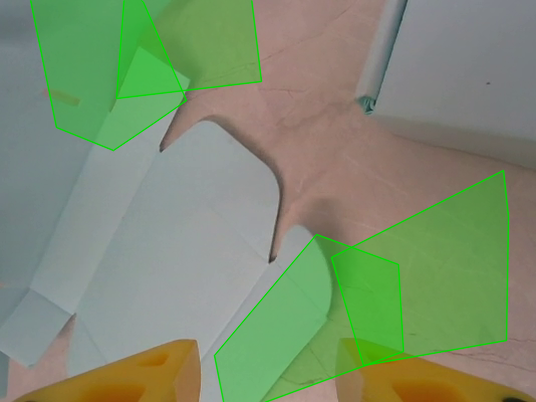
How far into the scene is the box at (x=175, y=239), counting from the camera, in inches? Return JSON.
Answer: {"result_in": 9.3}
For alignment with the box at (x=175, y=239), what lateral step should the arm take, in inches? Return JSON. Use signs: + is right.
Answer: {"right_in": -2.1}
